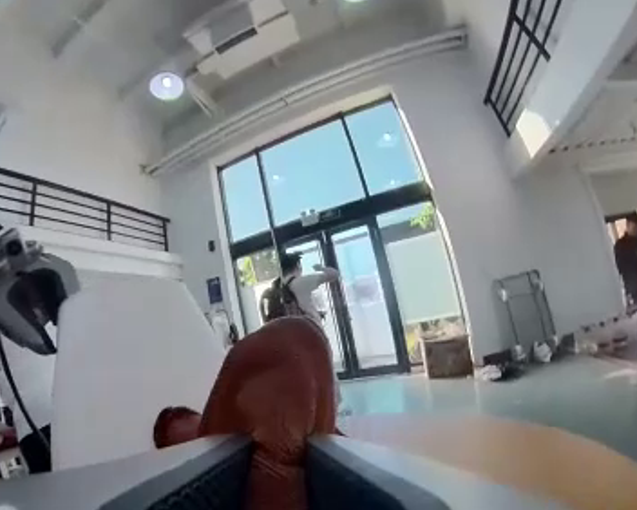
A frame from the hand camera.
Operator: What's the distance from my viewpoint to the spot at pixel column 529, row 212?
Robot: Around 127.5 inches
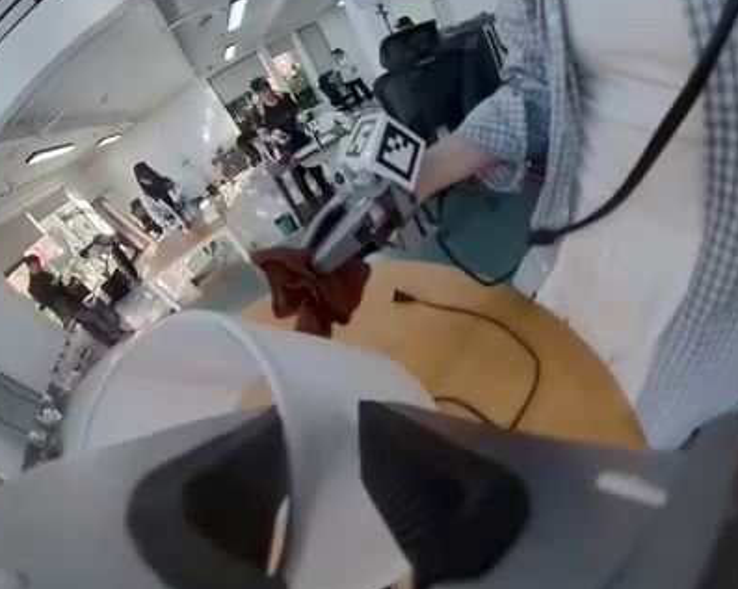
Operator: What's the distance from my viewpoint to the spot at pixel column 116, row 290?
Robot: Around 150.5 inches
